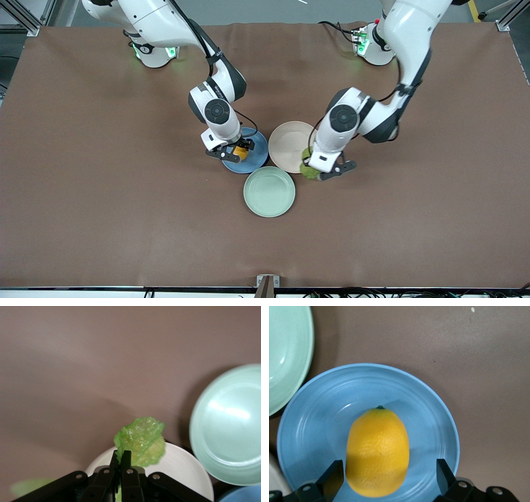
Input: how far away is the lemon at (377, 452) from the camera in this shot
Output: About 13.4cm.
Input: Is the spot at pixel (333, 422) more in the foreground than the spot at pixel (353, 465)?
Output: No.
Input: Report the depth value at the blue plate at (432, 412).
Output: About 16.9cm.
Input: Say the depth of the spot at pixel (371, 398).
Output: About 17.3cm.
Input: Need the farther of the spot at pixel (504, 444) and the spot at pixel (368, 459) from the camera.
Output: The spot at pixel (504, 444).
